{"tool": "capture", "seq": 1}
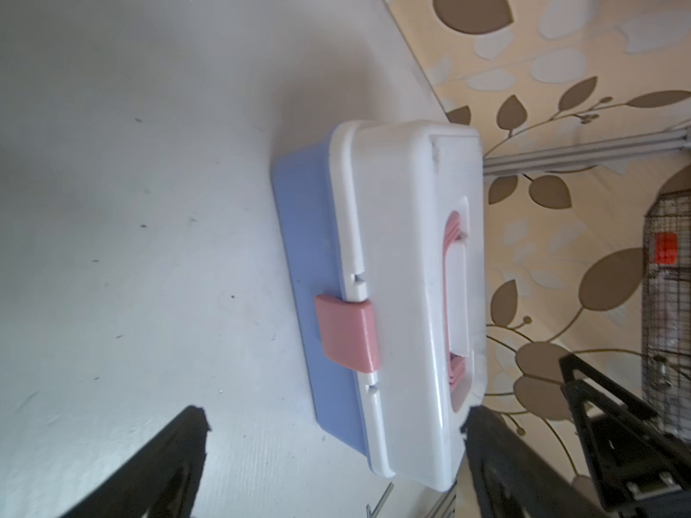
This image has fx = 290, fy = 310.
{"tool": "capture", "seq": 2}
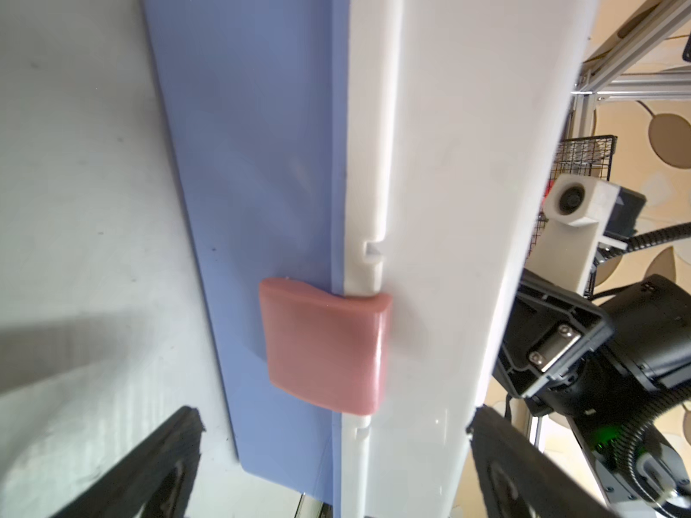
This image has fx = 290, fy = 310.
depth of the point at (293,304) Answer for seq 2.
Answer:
Around 9.9 centimeters
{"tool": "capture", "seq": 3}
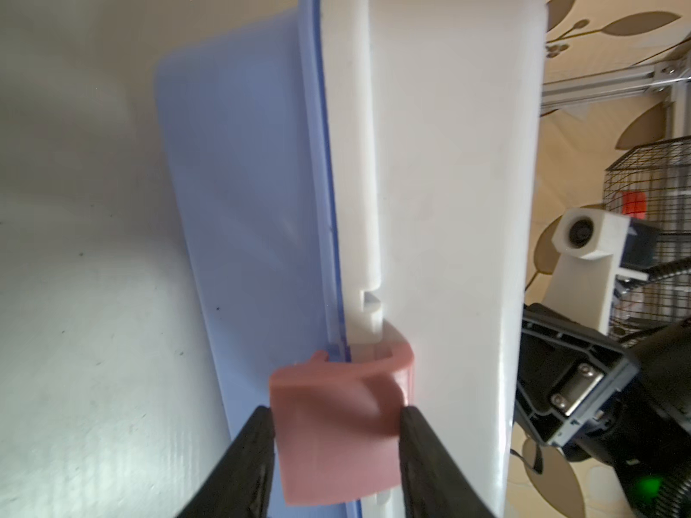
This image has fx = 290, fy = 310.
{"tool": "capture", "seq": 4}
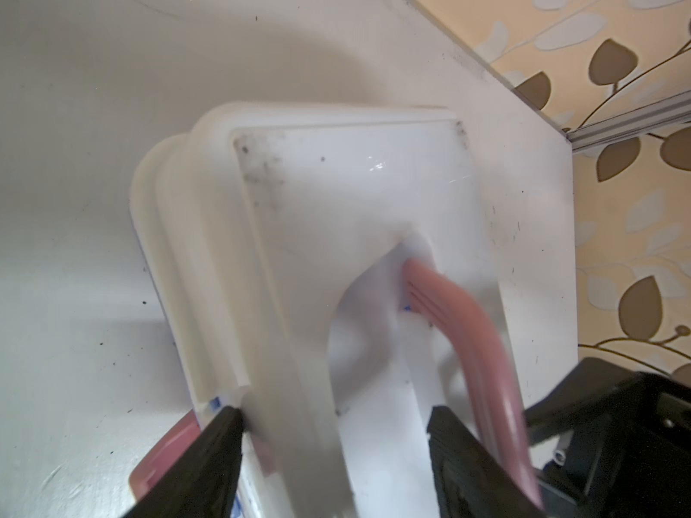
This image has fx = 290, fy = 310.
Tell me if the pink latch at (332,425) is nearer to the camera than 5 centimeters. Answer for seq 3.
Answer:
No
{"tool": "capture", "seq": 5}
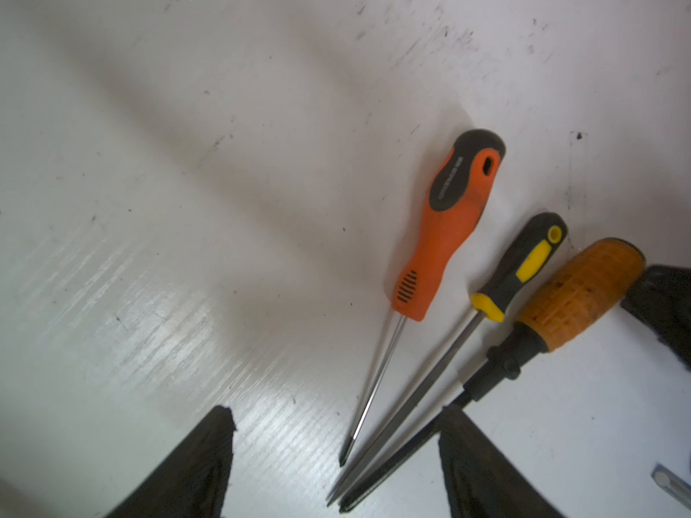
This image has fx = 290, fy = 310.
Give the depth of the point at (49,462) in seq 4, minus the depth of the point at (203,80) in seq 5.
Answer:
2.7 centimeters
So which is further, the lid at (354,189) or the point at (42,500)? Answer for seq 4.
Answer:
The point at (42,500)
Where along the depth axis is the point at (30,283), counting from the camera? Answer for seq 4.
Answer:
Around 14.3 centimeters
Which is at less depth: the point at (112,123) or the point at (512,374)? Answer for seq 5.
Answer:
The point at (112,123)
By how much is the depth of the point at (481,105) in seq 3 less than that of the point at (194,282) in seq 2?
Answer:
4.8 centimeters
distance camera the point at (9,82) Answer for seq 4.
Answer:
Around 14.3 centimeters
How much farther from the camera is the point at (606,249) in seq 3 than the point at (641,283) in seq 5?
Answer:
4.5 centimeters
